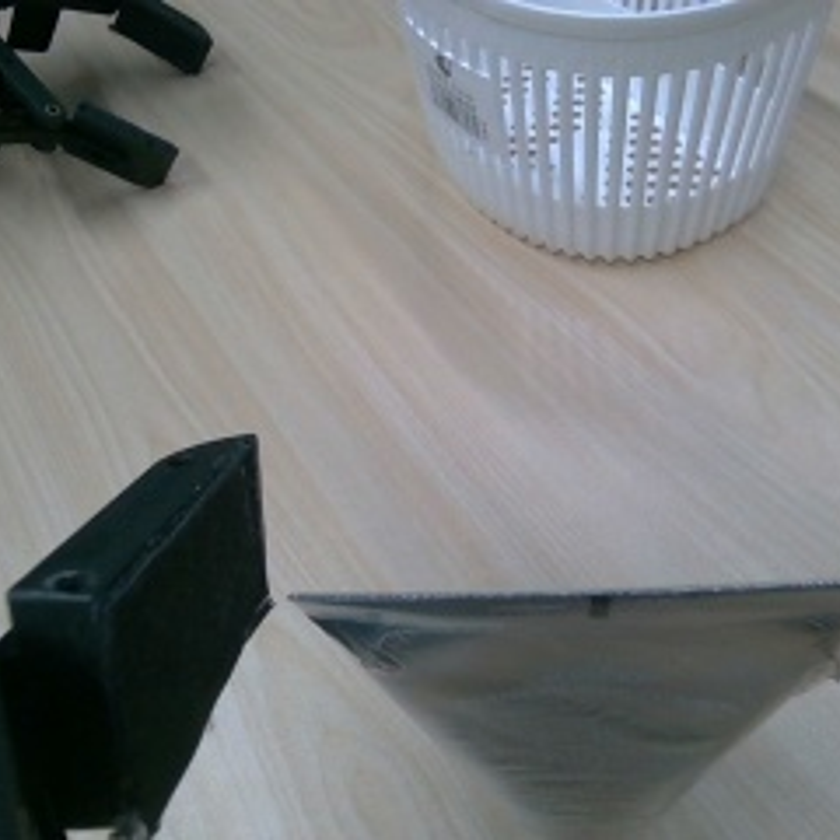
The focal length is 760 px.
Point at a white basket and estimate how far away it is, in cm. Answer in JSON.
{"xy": [610, 106], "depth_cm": 22.4}
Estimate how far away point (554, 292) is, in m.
0.281
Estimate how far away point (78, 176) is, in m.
0.342
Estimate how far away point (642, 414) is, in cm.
25.1
